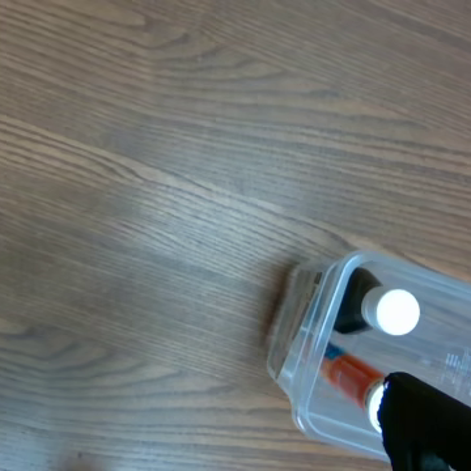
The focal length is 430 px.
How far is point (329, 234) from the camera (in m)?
0.387
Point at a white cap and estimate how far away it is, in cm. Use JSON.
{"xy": [390, 308], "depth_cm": 27.0}
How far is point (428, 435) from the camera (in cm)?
7.8
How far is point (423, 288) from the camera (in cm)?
39.5
